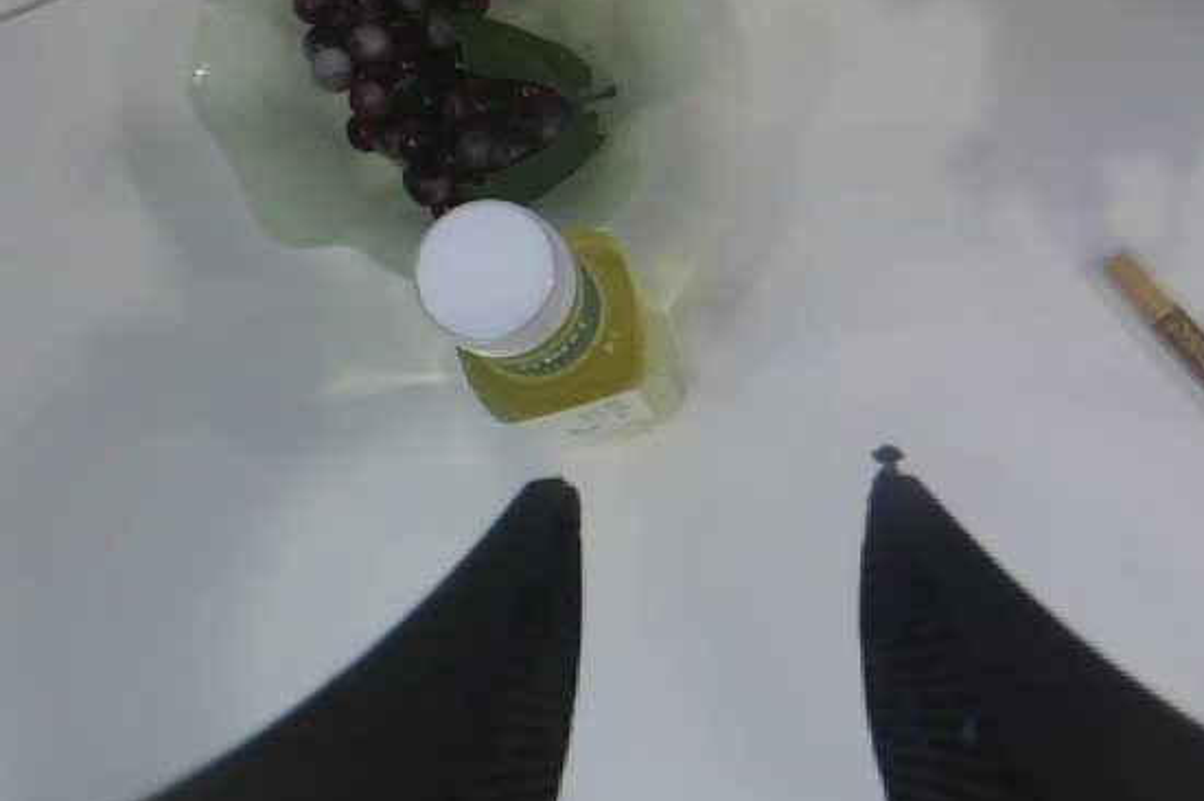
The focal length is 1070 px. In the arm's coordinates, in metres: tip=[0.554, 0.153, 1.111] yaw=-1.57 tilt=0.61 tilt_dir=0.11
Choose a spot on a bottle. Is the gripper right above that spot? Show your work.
Bottle: at (561, 351)
Where the gripper would land: (771, 537)
Gap right in the image ≈ -0.058 m
Gap up in the image ≈ 0.053 m
Image right, in the arm's axes = (cos(yaw), sin(yaw)) = (cos(-1.57), sin(-1.57)) = (0.001, -1.000)
Image up, in the arm's axes = (-sin(yaw), cos(yaw)) = (1.000, 0.001)
Move = gap right · image right + gap up · image up = -0.058 · (0.001, -1.000) + 0.053 · (1.000, 0.001) = (0.053, 0.058) m
Target = tip + move = (0.554, 0.153) + (0.053, 0.058) = (0.607, 0.211) m
Length of the move = √(0.053² + 0.058²) = 0.079 m
Lined up (within 0.02 m)? 0.079 ≥ 0.02, so no
